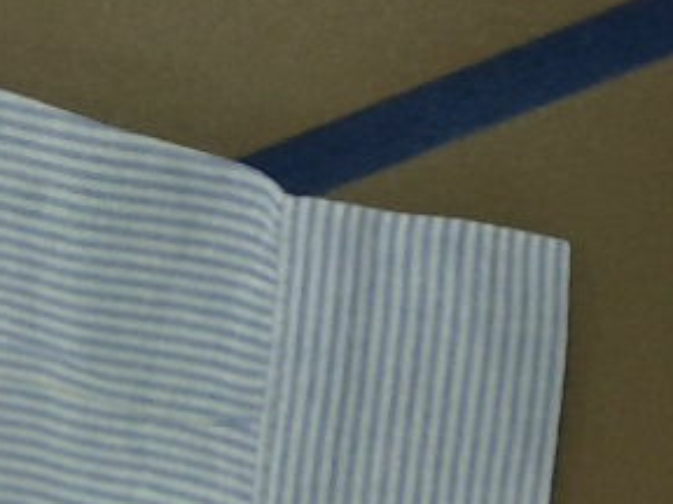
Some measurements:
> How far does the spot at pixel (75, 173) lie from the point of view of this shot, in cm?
About 16.9 centimetres from the camera.
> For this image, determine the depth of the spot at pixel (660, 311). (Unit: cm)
I'd say 16.6 centimetres.
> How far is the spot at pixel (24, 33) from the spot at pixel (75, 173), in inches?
approx 1.0 inches
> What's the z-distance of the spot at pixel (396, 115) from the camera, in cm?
The spot at pixel (396, 115) sits about 16.8 centimetres away.
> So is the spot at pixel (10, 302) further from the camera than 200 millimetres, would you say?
no
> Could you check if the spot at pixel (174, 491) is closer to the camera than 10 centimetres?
no
